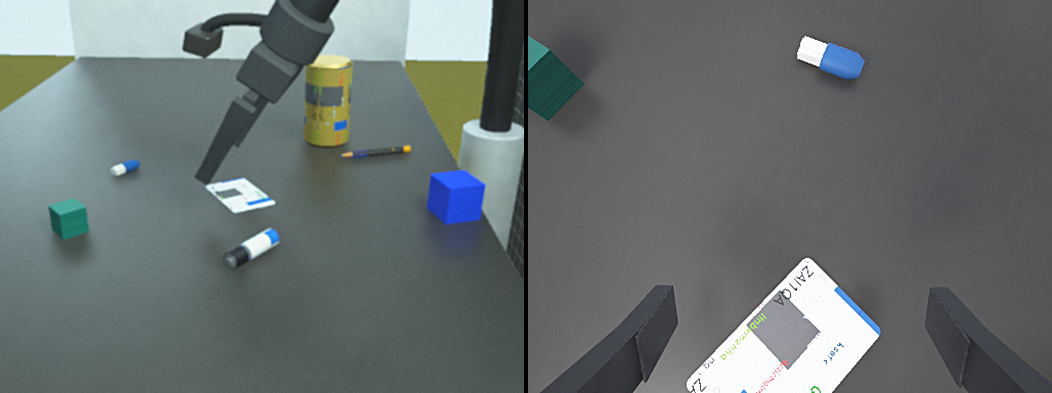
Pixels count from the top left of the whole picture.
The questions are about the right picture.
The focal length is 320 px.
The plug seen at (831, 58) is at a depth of 18.7 centimetres.
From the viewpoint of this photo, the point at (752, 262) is 16.9 centimetres away.
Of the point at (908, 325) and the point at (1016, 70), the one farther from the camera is the point at (1016, 70).
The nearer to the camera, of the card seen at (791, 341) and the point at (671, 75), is the card seen at (791, 341).
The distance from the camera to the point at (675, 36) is 19.9 centimetres.
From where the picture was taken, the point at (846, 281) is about 16.8 centimetres away.
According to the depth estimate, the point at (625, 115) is 18.6 centimetres from the camera.
